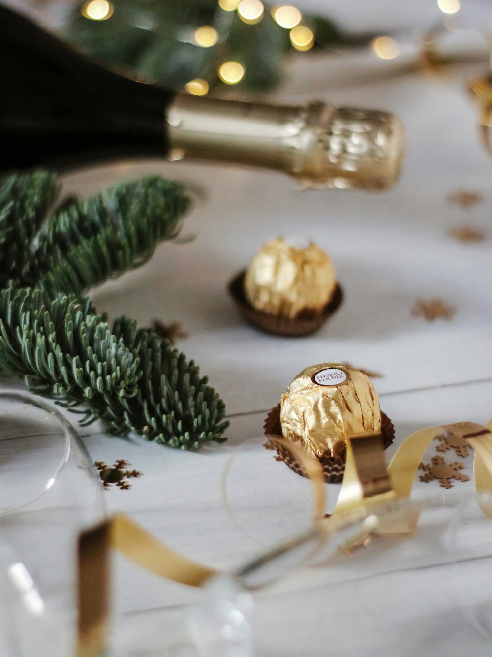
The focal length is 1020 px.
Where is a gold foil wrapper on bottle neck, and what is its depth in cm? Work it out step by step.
Position in the image: (292, 139)
Endpoints: (168, 123), (401, 155)
Size in the image = √((401 - 168)² + (155 - 123)²) = 235 px
Actual size ≈ 9.5 cm
Depth = focal length × actual size / size in the image = 1020 × 9.5 / 235 = 41.2 cm
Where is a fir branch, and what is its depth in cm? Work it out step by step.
Position in the image: (106, 235)
Endpoints: (21, 281), (184, 190)
Size in the image = √((184 - 21)² + (281 - 190)²) = 187 px
Actual size ≈ 7.1 cm
Depth = focal length × actual size / size in the image = 1020 × 7.1 / 187 = 38.7 cm
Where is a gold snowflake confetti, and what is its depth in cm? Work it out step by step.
Position in the image: (433, 310)
Endpoints: (413, 309), (454, 311)
Size in the image = √((454 - 413)² + (311 - 309)²) = 41 px
Actual size ≈ 1.7 cm
Depth = focal length × actual size / size in the image = 1020 × 1.7 / 41 = 42.3 cm
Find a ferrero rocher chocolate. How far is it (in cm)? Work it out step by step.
Position in the image: (328, 409)
Endpoints: (281, 427), (374, 390)
Size in the image = √((374 - 281)² + (427 - 390)²) = 100 px
Actual size ≈ 3.2 cm
Depth = focal length × actual size / size in the image = 1020 × 3.2 / 100 = 32.6 cm
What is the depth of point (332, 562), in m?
0.279
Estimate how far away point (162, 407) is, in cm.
33.4
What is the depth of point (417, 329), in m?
0.398
